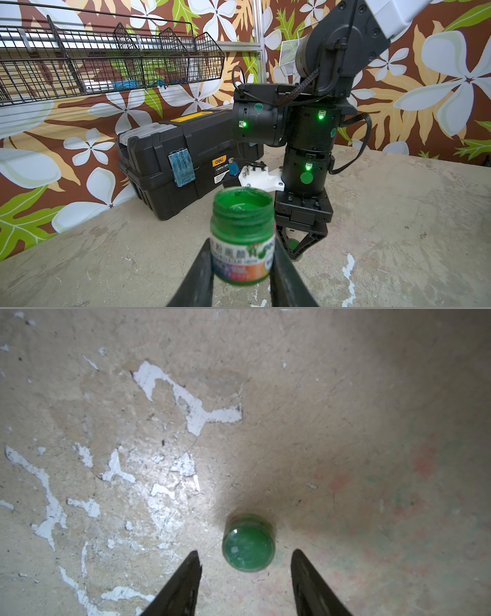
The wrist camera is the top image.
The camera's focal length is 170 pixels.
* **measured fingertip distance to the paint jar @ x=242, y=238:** 1.2 inches
